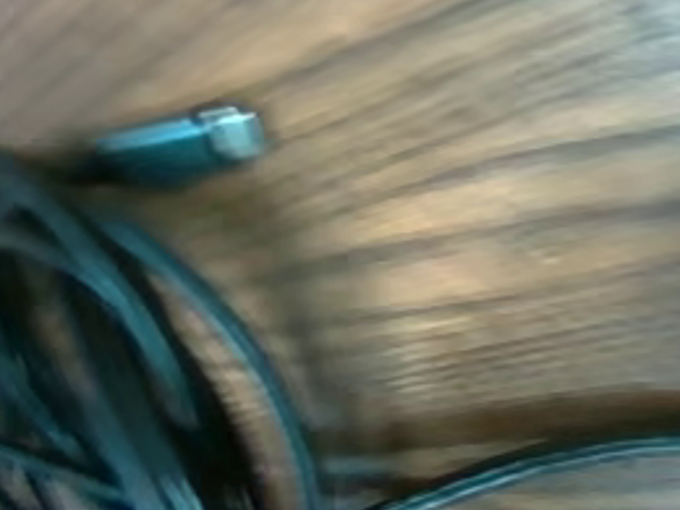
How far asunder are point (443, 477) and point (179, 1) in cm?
9.1

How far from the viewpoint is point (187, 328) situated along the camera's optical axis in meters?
0.171

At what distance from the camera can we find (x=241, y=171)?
0.151 meters

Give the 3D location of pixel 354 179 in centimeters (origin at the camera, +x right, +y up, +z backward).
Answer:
(0.3, 1.2, -13.6)

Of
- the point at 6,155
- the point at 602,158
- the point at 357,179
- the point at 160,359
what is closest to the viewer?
the point at 602,158

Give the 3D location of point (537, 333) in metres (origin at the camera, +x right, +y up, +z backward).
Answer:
(0.029, -0.012, -0.122)

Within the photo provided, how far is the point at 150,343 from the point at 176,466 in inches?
0.90

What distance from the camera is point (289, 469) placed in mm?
168

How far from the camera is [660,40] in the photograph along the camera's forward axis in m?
0.098

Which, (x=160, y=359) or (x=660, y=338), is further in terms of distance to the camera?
(x=160, y=359)

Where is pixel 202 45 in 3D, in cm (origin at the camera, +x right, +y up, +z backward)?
(-2.2, 3.5, -14.8)

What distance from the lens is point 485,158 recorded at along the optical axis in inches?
4.70

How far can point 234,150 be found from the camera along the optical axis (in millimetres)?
151

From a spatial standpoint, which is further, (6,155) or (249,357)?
(6,155)

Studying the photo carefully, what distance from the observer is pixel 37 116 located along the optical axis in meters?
0.183

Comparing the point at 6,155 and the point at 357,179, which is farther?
the point at 6,155

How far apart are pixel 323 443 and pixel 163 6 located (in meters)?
0.081

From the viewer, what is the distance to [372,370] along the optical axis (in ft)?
0.478

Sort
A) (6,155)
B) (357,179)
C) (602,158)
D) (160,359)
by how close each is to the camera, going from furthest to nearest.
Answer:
(6,155) > (160,359) > (357,179) > (602,158)

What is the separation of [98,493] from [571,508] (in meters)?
0.098

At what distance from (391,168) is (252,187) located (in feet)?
0.099

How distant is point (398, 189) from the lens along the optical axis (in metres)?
0.131
